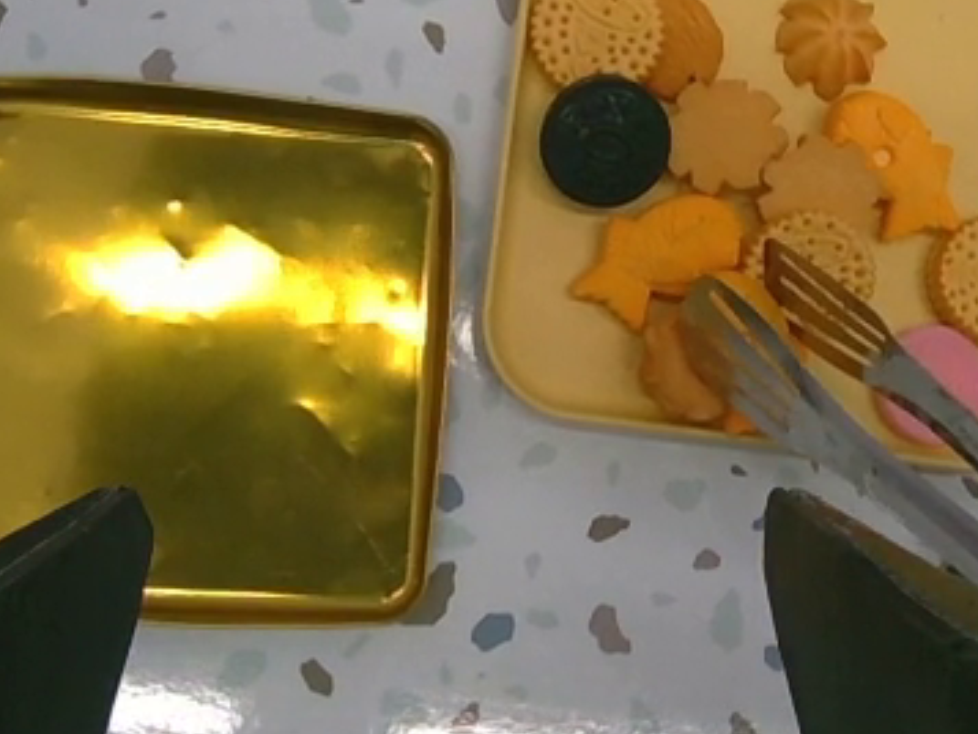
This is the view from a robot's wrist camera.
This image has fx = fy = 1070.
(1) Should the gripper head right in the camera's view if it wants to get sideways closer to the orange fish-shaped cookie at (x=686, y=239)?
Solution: yes
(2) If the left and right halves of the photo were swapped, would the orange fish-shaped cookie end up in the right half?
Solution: no
